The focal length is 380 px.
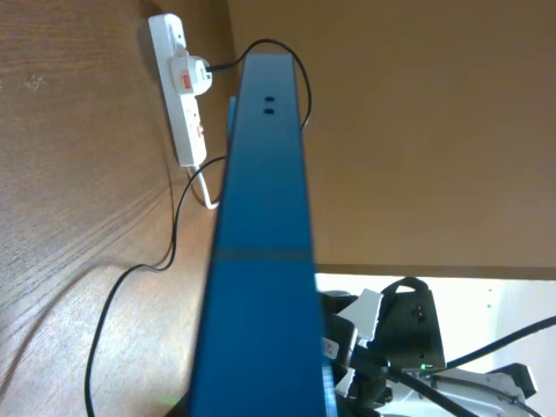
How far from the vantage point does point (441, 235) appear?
92.2 cm

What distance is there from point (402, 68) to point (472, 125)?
0.20 meters

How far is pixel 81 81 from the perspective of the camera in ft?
1.18

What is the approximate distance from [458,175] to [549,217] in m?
0.23

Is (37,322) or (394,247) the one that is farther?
(394,247)

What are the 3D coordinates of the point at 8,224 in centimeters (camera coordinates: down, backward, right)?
(1.2, -27.3, -20.0)

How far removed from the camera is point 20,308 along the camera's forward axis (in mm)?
278

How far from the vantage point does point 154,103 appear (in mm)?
493

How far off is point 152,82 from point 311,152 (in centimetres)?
48.5

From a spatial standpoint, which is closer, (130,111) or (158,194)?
(130,111)

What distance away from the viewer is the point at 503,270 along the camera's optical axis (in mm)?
918

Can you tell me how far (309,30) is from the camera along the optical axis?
82.1 centimetres

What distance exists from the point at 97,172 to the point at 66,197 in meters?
0.05

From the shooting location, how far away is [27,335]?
282 mm

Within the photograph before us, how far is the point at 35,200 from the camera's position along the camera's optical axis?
29.7 cm

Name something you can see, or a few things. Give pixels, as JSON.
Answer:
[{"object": "phone", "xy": [261, 232]}]

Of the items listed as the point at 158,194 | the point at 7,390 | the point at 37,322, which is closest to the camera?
the point at 7,390

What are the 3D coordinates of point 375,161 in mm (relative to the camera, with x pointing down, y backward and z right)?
(-110, -886, 229)
